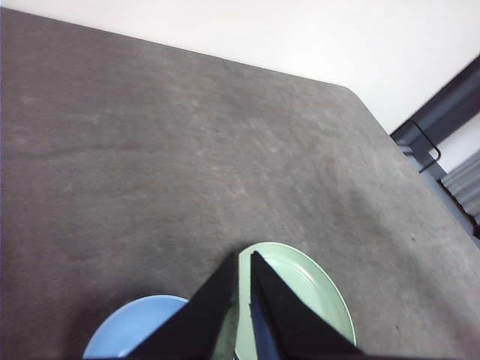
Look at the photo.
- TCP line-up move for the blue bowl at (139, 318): 10.2 centimetres to the left, then 16.6 centimetres down
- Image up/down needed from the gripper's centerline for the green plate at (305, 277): Down
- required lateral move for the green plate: Right
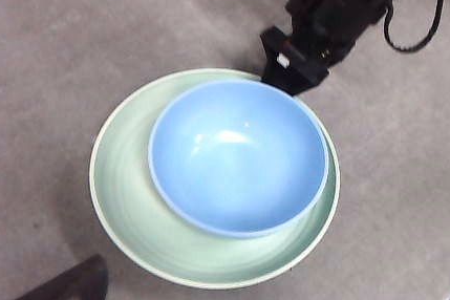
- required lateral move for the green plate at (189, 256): Left
